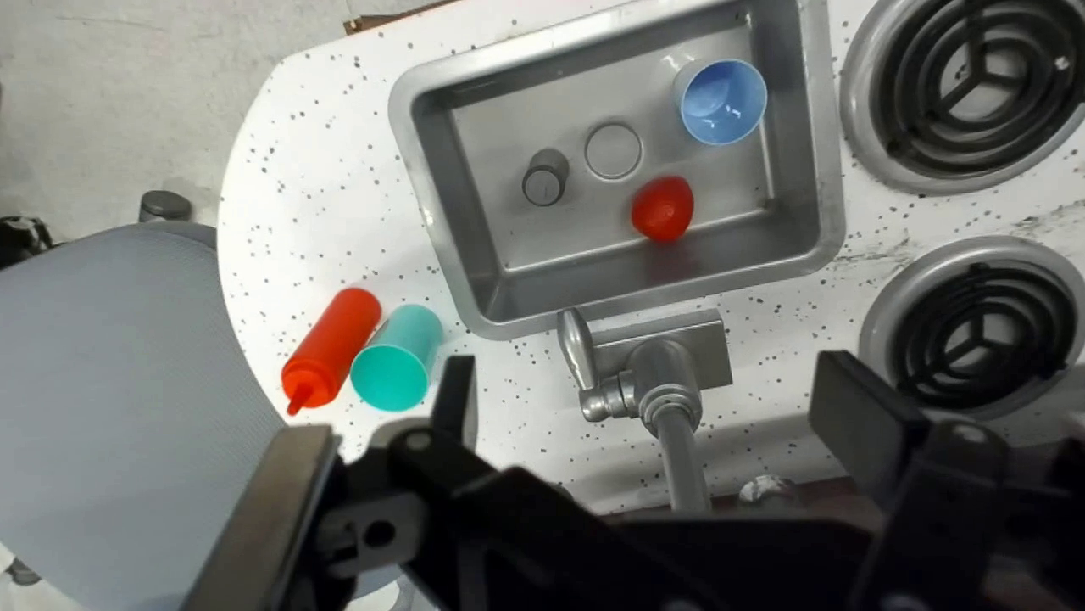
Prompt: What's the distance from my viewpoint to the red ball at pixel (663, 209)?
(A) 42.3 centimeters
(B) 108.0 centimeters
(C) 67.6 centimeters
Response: A

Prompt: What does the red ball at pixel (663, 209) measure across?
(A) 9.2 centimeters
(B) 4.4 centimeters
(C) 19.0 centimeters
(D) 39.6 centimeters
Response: B

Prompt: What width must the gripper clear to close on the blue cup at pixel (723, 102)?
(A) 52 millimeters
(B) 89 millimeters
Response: A

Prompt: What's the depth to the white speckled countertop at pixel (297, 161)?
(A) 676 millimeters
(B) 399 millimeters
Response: B

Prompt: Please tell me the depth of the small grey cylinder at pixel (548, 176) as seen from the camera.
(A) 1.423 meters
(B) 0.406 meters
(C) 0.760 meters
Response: B

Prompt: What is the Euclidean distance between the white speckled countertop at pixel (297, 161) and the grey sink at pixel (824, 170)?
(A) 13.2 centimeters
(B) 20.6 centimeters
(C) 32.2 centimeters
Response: C

